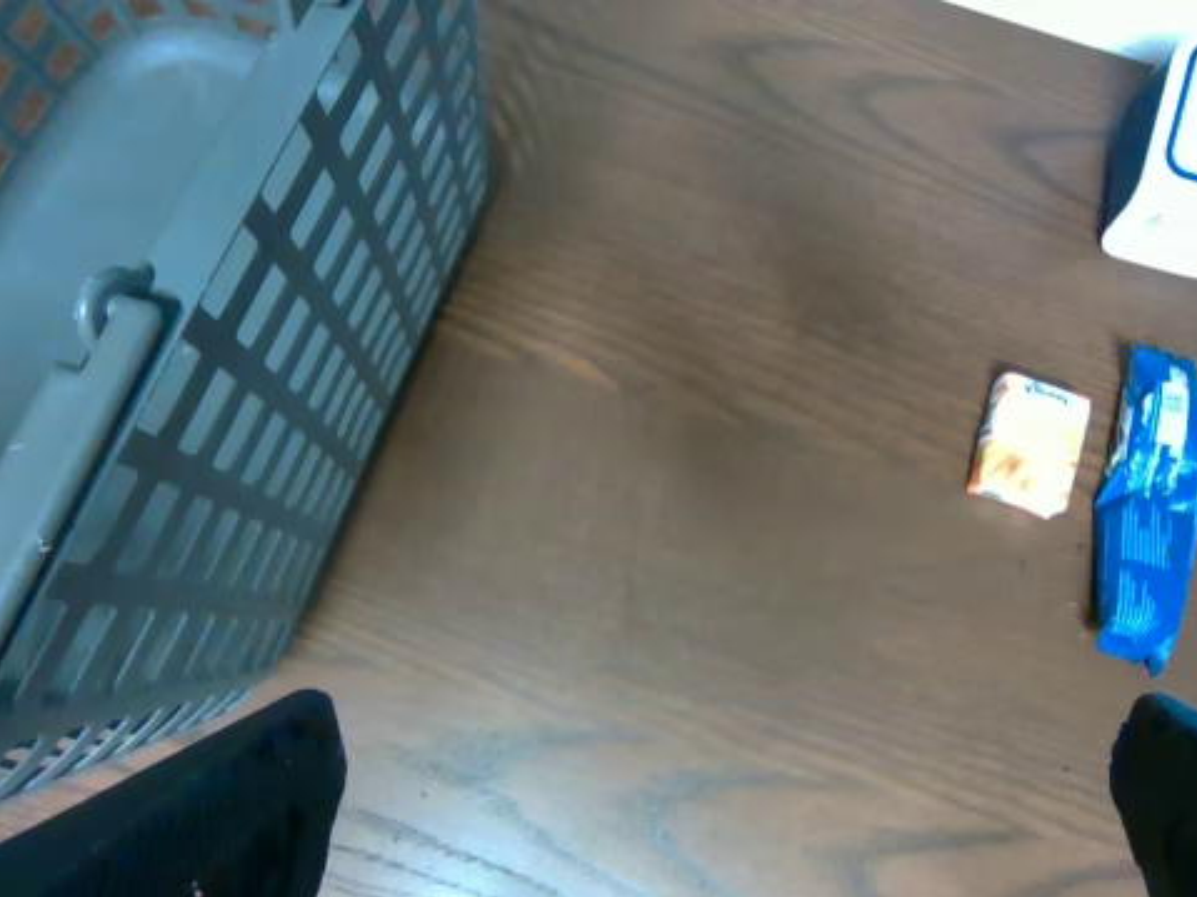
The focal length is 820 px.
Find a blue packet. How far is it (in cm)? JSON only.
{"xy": [1158, 470], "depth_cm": 47.3}
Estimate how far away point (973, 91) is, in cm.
56.3
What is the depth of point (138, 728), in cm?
28.2
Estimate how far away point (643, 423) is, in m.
0.476
